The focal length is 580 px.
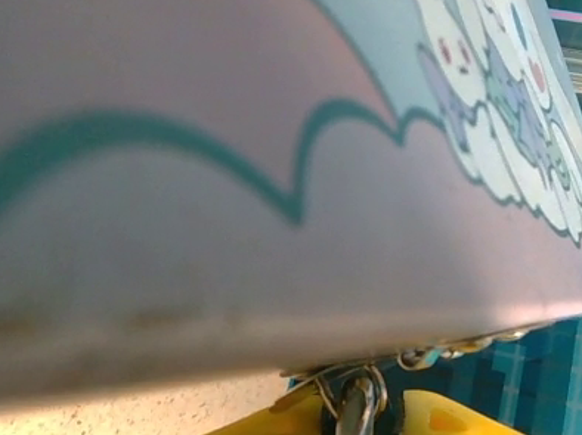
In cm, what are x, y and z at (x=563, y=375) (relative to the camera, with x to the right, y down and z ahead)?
(30.4, 17.7, 61.1)

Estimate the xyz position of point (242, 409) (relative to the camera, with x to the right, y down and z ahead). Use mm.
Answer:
(-36, 149, 454)

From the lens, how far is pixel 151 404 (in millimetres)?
299

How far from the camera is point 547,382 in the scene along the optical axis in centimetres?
61.2

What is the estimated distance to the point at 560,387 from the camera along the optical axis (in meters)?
0.608

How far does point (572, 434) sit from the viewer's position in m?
0.592

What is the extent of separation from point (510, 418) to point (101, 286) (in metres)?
0.660

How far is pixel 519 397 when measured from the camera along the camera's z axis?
0.615 meters

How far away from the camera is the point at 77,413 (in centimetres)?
23.7

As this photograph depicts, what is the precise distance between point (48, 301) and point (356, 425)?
0.044 metres

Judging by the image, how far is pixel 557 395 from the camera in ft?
1.988

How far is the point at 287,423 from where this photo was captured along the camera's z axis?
0.260 ft

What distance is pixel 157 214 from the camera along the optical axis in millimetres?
45

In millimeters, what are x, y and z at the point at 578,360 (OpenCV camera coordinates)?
(321, 161, 611)

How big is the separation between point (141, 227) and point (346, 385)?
4.0cm
